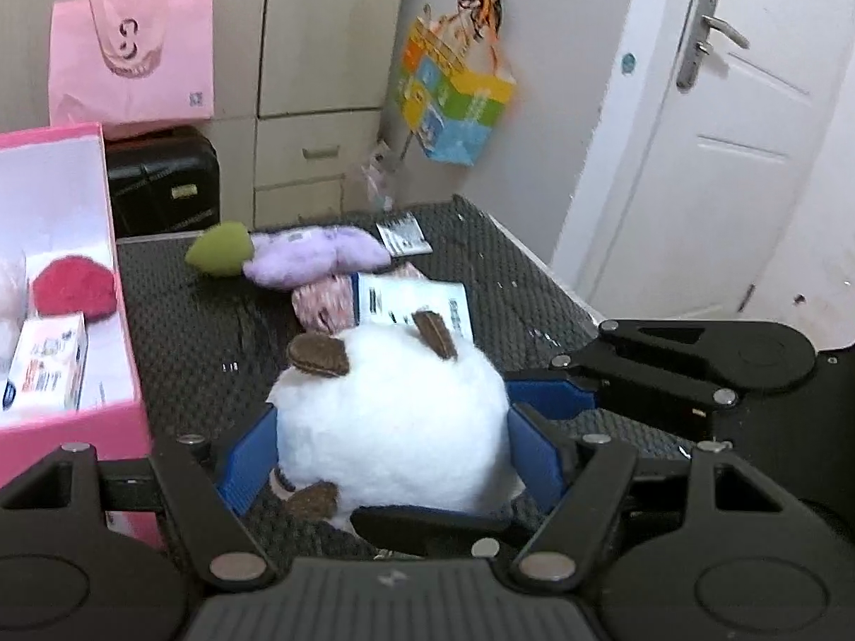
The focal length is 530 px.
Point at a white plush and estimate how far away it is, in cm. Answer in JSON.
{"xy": [390, 413], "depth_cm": 14.2}
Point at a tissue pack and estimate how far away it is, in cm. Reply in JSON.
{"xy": [47, 364], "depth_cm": 25.8}
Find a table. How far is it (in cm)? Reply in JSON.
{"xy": [213, 350], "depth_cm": 33.5}
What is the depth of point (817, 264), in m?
1.188
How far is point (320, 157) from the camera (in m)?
1.306
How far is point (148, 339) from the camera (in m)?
0.330
